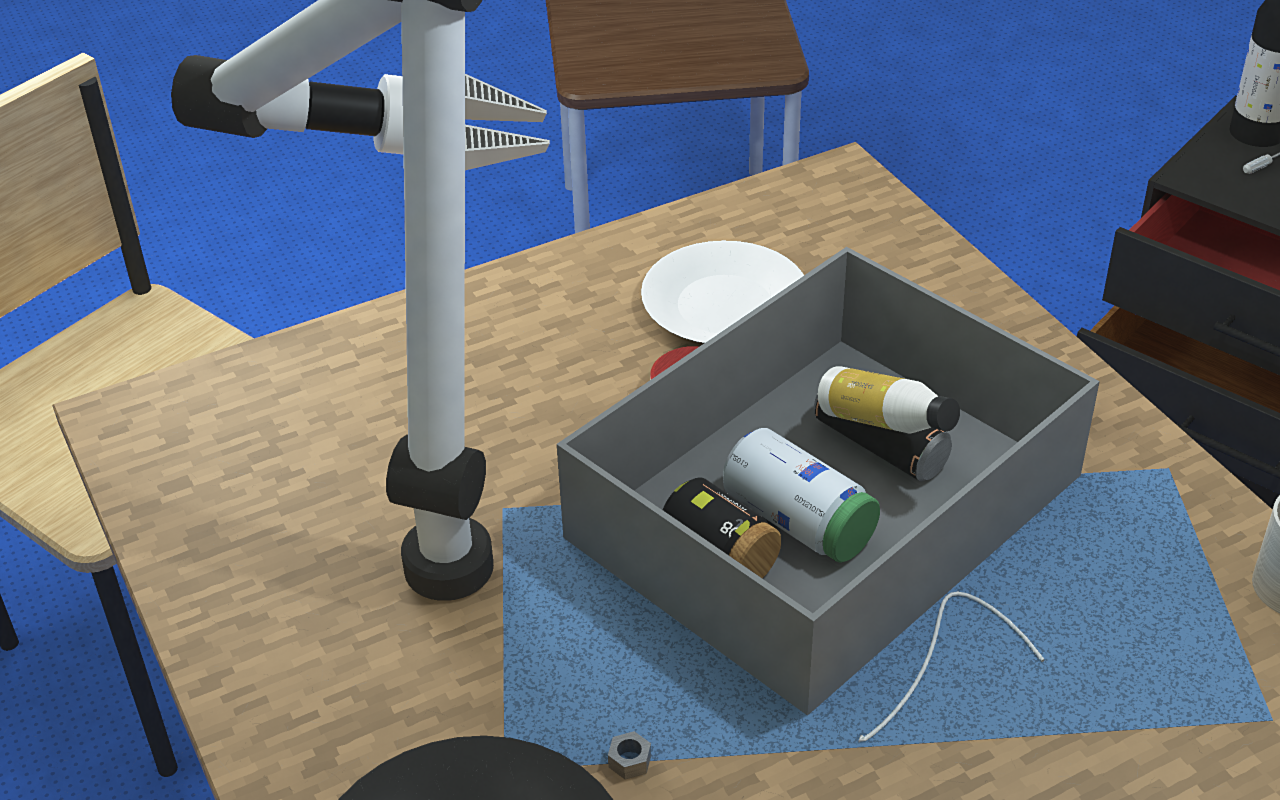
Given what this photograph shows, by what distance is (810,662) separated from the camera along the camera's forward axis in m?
1.439

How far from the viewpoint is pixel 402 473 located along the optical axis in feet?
4.971

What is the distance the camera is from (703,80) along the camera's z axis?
304.1cm

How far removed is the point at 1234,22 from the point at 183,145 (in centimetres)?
237.6

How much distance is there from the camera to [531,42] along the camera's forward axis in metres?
4.046

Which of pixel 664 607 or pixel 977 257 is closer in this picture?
pixel 664 607

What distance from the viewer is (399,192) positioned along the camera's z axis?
3.611 meters

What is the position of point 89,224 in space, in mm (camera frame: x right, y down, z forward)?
(-782, -249, 2505)

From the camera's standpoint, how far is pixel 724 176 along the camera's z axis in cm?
362.8

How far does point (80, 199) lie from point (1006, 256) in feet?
5.772

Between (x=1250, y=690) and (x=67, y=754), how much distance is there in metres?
1.746

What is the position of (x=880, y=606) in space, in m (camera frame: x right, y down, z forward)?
(0.203, 0.174, 1.489)

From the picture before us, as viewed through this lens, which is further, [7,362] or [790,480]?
[7,362]

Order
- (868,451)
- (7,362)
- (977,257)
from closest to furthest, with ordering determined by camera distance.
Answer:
1. (868,451)
2. (977,257)
3. (7,362)

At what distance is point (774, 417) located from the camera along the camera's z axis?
69.26 inches

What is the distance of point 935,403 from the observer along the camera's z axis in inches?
61.80

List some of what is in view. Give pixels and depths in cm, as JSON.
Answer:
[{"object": "jar", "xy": [726, 524], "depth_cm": 156.0}]

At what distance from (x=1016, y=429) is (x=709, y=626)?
0.396 metres
